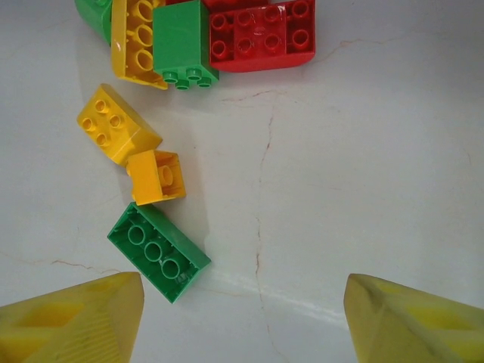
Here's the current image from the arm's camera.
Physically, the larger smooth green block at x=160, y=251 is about 64 mm in length.
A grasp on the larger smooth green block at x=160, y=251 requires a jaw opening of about 35 mm.
